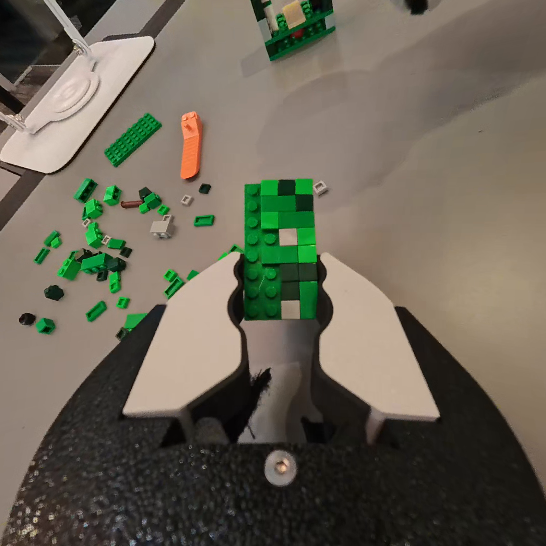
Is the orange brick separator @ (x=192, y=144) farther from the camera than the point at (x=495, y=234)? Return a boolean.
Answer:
true
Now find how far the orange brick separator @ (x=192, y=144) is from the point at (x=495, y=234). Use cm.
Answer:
They're about 23.6 centimeters apart.
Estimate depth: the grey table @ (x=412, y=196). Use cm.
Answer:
I'd estimate 16.7 centimeters.
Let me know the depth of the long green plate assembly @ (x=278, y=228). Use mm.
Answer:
The depth is 124 millimeters.
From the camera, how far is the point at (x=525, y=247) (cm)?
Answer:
13.6 centimeters.
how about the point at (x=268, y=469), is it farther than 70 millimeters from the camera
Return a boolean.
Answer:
false
